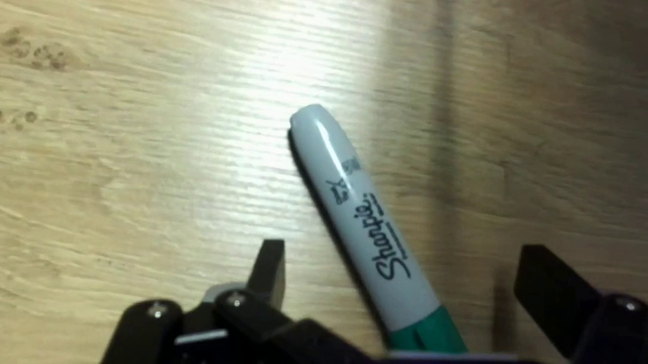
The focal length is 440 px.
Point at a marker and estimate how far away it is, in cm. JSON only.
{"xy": [416, 319], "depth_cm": 15.8}
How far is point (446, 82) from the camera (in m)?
0.195
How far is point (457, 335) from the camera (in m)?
0.161
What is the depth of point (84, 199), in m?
0.165
